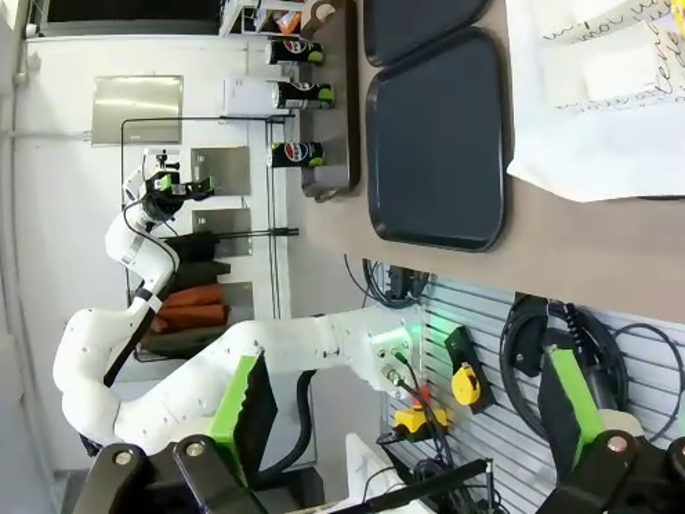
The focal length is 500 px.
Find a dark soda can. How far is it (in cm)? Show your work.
Location: (290, 96)
Edges: (274, 96), (332, 96)
Apparent span = 332 − 274 = 58 px
True span ≈ 11.6 cm
Depth = focal length × true span / apparent span = 500 × 11.6 / 58 = 100.0 cm
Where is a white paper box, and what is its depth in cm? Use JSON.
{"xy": [629, 68], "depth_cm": 33.2}
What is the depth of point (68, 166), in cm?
362.3
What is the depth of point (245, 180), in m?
4.75
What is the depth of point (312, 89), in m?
0.95
